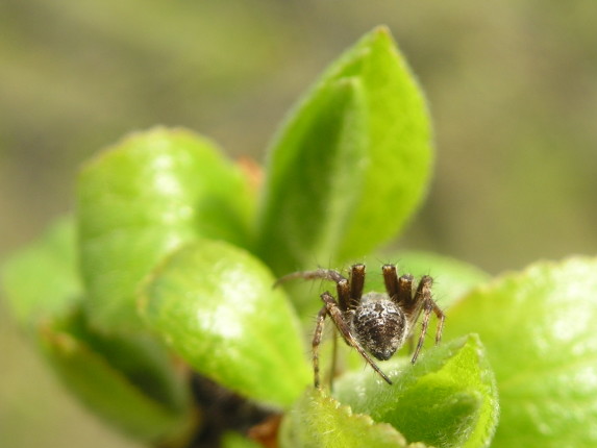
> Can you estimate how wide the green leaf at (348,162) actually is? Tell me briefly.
The width of the green leaf at (348,162) is 9 millimetres.
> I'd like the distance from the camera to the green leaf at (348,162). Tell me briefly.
Relative to the camera, the green leaf at (348,162) sits at a depth of 59 millimetres.
